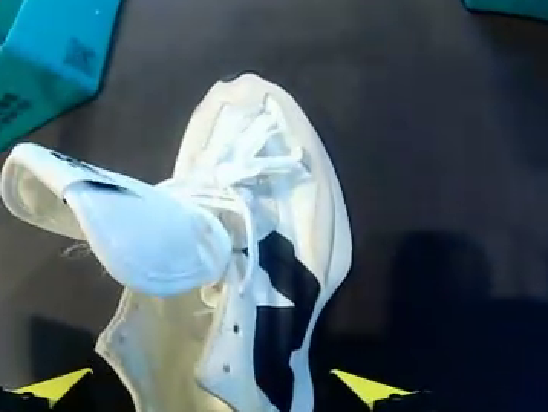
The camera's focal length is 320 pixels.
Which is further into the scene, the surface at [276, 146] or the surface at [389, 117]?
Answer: the surface at [389, 117]
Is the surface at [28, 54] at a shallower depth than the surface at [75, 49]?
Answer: yes
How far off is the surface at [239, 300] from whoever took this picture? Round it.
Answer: approximately 0.13 meters
